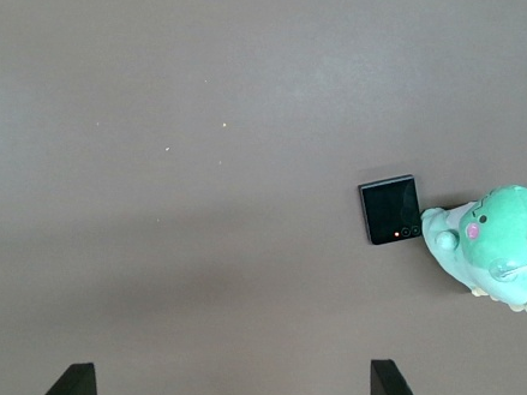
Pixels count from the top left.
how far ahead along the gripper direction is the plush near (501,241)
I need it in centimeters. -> Approximately 29.1 centimeters.
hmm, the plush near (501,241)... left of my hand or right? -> The plush near (501,241)? right.
